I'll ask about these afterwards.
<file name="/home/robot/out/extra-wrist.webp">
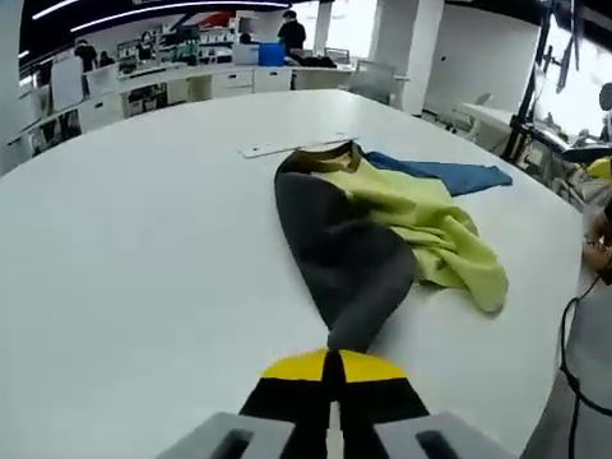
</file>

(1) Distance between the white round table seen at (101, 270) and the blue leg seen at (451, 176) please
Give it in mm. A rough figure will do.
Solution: 618
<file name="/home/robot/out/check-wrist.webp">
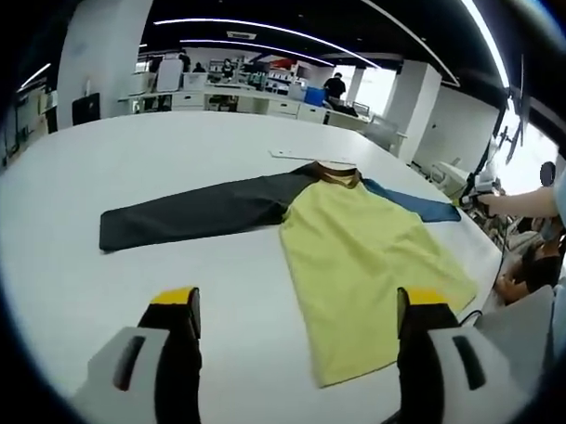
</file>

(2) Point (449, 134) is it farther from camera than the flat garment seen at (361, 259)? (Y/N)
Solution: Y
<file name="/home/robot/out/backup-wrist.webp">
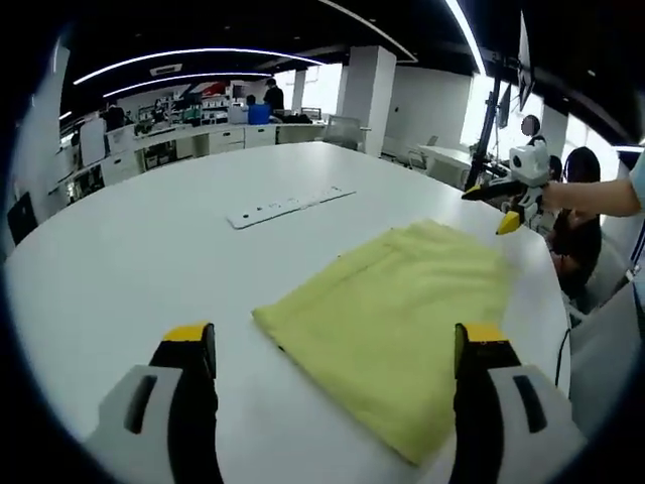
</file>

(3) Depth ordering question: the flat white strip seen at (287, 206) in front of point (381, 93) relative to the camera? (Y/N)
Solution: Y
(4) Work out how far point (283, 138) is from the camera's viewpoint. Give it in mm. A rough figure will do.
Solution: 2455
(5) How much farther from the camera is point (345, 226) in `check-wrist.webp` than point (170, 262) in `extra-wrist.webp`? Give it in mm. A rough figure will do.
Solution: 42
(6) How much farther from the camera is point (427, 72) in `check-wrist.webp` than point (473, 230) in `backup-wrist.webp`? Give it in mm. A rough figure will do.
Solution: 2106
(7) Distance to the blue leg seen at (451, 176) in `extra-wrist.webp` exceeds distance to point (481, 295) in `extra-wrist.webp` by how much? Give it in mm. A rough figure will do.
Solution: 256
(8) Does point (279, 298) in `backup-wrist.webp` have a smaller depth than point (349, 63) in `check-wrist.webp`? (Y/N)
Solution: Y
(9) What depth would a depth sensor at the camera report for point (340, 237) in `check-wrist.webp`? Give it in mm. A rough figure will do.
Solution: 295
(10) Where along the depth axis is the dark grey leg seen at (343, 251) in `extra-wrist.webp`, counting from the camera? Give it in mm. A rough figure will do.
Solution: 263
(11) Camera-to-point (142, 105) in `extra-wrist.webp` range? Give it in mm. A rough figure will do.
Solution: 3511
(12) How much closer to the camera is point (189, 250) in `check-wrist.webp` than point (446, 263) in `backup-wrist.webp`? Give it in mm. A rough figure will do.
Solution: 63
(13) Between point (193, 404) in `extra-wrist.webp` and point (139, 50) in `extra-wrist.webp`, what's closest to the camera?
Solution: point (193, 404) in `extra-wrist.webp`
